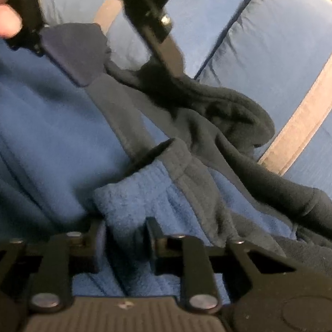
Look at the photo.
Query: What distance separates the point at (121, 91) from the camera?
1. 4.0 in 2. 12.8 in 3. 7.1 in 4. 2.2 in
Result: 2
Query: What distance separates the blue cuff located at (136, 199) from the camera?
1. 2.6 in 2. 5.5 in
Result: 2
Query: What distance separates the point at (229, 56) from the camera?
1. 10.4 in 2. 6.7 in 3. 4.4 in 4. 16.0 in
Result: 4
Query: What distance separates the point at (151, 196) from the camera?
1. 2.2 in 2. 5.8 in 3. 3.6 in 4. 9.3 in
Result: 2
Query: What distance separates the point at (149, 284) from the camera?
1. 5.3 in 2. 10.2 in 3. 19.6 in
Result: 1
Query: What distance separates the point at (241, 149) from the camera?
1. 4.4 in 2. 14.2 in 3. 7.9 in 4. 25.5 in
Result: 2
